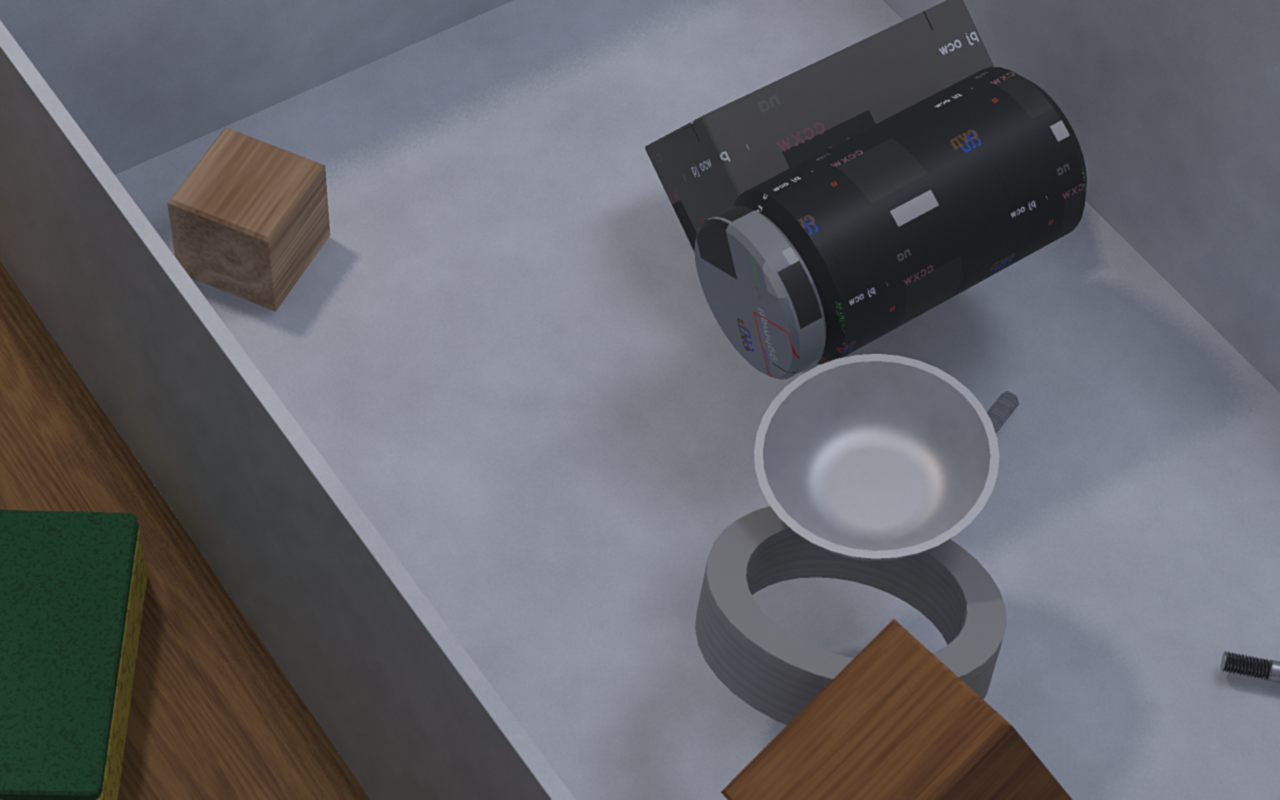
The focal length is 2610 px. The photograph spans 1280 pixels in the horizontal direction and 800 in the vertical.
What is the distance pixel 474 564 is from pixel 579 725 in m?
0.078

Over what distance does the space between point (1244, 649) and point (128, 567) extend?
16.03 inches

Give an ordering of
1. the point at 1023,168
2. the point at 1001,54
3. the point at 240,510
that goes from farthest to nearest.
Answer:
the point at 1001,54 > the point at 1023,168 > the point at 240,510

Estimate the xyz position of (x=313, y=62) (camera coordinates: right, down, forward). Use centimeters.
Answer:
(-13.8, -14.2, 110.2)

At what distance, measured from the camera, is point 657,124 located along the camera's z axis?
1110mm

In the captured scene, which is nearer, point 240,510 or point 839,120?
point 240,510

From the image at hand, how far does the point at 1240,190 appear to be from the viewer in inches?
39.45

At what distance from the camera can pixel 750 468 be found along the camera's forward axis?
100.3 centimetres

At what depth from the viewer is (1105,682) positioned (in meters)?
0.953

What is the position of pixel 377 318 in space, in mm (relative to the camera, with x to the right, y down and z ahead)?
(-104, -32, 1039)

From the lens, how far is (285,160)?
1.028m

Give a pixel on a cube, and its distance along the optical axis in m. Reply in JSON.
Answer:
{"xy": [250, 218], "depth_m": 1.009}

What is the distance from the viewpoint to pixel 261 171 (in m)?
1.024

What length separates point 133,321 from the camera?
901 mm

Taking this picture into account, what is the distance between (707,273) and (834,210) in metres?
0.060

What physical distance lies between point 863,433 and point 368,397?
8.07 inches

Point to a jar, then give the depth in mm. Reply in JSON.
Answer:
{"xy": [891, 222], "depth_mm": 933}

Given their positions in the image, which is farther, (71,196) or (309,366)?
(309,366)

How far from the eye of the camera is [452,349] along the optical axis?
103.2 centimetres
